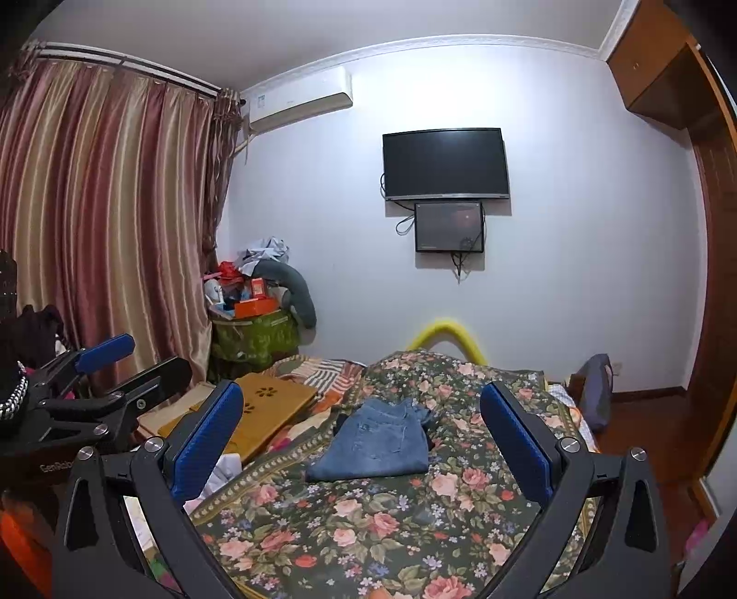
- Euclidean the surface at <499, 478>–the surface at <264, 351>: 147 cm
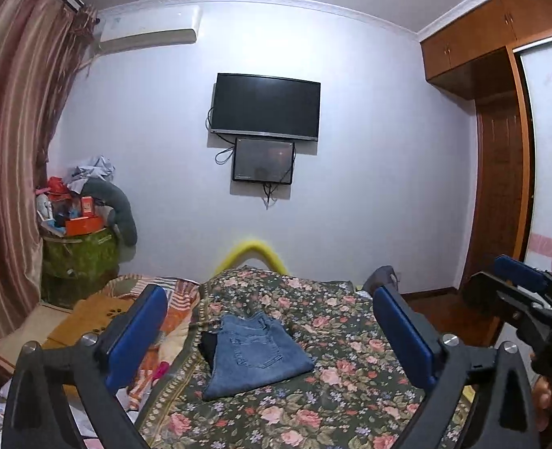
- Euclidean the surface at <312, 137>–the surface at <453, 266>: 197 cm
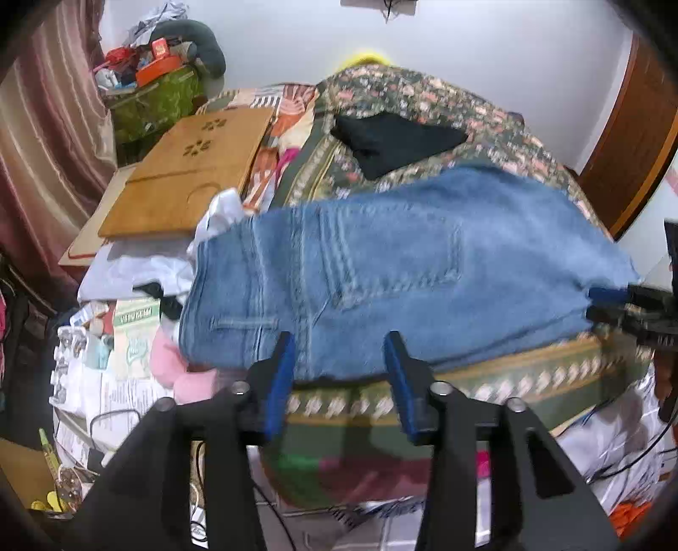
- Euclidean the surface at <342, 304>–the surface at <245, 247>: 12 cm
